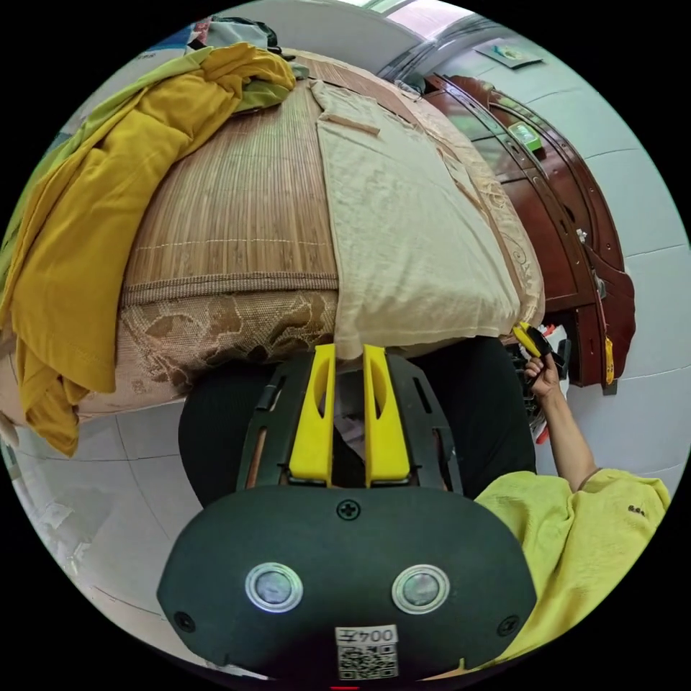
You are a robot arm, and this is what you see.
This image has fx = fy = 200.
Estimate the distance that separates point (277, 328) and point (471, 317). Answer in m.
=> Looks like 0.409 m.
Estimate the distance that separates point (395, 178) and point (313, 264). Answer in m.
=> Looks like 0.298 m.
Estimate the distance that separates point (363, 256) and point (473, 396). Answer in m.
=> Looks like 0.418 m.
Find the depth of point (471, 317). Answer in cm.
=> It's about 40.4 cm away.
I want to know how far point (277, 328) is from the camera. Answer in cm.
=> Around 19.9 cm.
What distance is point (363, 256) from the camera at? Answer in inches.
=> I'd say 9.5 in.
